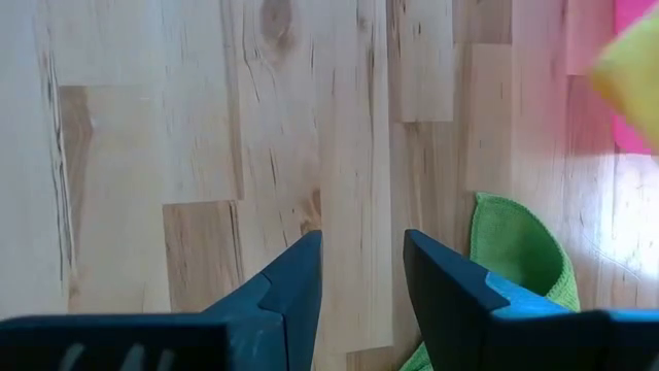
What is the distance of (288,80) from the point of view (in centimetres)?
19.1

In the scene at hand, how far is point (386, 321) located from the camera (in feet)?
0.70

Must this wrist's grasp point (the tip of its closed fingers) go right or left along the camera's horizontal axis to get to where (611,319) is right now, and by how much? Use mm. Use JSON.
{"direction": "right", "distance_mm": 20}

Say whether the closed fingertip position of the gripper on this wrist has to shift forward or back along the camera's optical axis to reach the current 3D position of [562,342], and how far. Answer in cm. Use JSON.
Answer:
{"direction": "back", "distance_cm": 6.6}

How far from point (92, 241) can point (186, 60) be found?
109 mm

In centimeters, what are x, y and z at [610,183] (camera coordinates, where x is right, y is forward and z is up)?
(20.6, 24.6, 0.2)

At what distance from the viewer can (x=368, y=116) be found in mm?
203

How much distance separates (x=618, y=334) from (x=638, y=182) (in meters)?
0.30

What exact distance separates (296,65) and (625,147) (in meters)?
0.25

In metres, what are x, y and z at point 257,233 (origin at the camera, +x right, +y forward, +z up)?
(-0.044, 0.194, -0.027)

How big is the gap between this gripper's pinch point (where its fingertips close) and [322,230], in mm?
95

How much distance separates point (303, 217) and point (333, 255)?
1.17 inches

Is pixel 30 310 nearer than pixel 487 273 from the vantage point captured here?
No

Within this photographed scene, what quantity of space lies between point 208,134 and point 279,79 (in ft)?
0.17

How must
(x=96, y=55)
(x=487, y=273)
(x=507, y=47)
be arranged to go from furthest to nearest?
(x=507, y=47)
(x=96, y=55)
(x=487, y=273)

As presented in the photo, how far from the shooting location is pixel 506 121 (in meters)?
0.22

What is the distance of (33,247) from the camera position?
0.17 m

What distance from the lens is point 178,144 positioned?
181mm

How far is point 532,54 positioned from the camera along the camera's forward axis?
0.735 ft

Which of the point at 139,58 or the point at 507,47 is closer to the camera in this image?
the point at 139,58

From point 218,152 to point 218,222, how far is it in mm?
39

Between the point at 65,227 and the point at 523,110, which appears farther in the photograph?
the point at 523,110

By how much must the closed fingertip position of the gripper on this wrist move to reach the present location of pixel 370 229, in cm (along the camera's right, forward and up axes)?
(1.2, 9.9, -0.8)

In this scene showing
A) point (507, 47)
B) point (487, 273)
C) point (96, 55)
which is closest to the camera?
point (487, 273)

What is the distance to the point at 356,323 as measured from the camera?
0.21 metres

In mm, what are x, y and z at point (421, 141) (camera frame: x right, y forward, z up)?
(56, 211, 28)

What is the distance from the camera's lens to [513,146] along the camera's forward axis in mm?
226
